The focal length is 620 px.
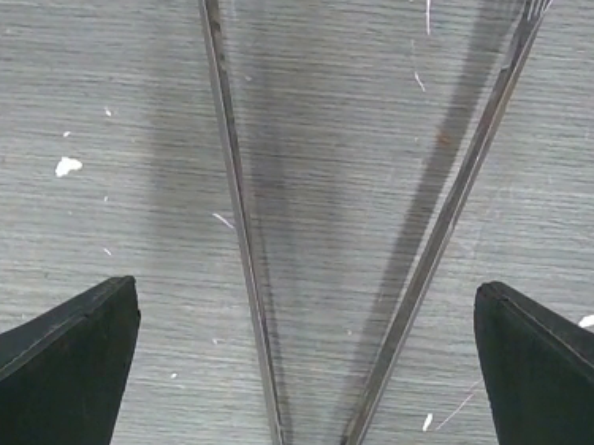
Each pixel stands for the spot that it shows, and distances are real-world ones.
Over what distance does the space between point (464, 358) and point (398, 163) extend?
89 millimetres

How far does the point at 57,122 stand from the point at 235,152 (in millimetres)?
70

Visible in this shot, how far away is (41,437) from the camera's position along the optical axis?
0.101 meters

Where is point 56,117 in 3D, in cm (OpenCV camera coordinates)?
(-9.4, -4.1, 24.5)

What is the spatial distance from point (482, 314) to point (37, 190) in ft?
0.605

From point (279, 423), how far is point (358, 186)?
0.354 feet

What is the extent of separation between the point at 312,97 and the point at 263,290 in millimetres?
81

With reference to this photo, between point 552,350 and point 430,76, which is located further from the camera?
point 430,76

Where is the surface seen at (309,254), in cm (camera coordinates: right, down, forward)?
(0.5, 1.3, 25.5)

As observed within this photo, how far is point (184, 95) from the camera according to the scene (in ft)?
0.797

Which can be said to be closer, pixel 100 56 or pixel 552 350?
pixel 552 350

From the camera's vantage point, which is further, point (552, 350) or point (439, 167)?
point (439, 167)

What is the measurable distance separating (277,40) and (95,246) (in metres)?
0.110

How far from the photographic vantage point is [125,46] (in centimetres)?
23.9

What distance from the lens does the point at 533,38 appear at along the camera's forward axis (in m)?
0.235

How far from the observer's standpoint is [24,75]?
0.792 feet

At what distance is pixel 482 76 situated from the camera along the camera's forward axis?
0.792 feet

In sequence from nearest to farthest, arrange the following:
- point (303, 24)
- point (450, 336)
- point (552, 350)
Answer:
point (552, 350), point (303, 24), point (450, 336)

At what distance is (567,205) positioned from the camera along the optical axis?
0.251m

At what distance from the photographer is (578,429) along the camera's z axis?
91 millimetres

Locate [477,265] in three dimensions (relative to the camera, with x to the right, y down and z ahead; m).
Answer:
(0.075, 0.018, 0.256)

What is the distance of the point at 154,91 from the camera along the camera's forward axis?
0.242 metres

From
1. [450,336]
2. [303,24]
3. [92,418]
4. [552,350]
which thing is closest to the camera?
[552,350]
